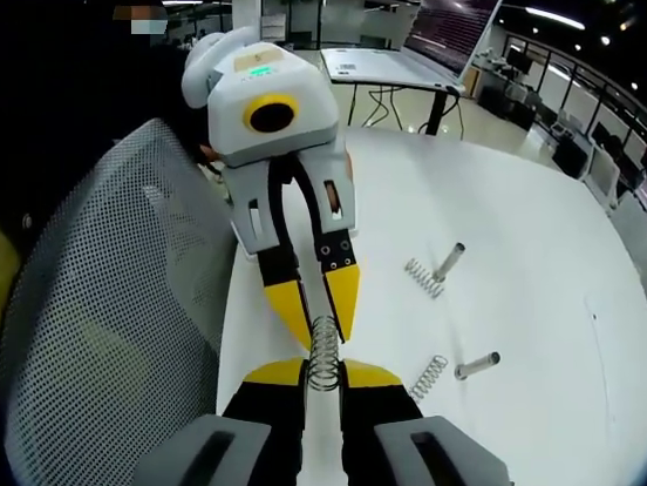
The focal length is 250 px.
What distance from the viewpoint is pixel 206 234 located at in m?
0.26

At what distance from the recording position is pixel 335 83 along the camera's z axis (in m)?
0.36

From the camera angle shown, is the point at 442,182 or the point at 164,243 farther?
the point at 442,182

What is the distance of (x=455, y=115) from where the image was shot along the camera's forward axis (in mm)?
2921

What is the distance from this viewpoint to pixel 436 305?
244 mm

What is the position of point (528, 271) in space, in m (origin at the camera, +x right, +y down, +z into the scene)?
(0.308, 0.039, 0.277)

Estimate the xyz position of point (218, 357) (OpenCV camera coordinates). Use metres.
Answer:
(-0.115, 0.125, 0.234)

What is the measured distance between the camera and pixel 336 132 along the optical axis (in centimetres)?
14.7

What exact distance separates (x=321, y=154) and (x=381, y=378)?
0.13m

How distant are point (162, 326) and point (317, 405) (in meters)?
0.15

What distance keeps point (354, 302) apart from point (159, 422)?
193mm

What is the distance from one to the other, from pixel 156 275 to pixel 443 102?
0.74 m

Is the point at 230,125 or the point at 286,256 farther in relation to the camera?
the point at 286,256

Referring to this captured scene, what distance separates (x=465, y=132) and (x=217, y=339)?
3.37 metres

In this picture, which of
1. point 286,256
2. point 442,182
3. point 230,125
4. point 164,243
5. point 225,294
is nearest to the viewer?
point 230,125

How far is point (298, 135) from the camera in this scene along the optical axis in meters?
0.14

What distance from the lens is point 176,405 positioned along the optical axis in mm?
158

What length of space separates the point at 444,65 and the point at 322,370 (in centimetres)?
56.1

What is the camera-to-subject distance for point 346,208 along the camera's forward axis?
152 millimetres

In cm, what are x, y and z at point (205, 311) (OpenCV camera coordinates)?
(-12.5, 7.2, 23.4)

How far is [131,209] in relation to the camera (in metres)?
0.16

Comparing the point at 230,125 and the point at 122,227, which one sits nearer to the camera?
the point at 230,125

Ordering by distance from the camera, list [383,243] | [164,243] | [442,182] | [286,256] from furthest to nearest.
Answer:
[442,182] > [383,243] > [164,243] > [286,256]
